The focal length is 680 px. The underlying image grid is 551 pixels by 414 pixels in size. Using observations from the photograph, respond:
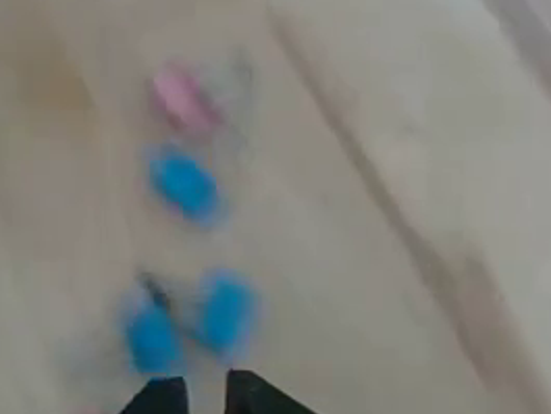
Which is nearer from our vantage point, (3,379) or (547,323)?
(3,379)

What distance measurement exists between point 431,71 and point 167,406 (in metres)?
0.112

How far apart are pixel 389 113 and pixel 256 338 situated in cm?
6.1

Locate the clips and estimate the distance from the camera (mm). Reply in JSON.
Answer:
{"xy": [184, 300], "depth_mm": 145}

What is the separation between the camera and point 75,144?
6.02 inches

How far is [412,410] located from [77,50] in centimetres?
11.2

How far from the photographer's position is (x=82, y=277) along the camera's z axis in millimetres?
143

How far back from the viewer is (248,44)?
0.548ft

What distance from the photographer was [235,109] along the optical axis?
0.161m

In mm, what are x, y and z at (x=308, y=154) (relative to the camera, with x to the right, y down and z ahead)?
(7, -12, 160)

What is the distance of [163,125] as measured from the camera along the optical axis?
15.7 cm

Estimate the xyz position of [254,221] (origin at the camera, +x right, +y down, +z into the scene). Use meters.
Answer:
(-0.005, 0.003, 0.153)

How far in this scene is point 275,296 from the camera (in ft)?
0.487

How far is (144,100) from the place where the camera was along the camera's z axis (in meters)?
0.159

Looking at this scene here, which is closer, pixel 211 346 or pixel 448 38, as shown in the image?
pixel 211 346

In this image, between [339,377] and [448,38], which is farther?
[448,38]

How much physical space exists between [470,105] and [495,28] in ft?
0.070

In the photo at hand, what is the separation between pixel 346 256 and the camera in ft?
0.504
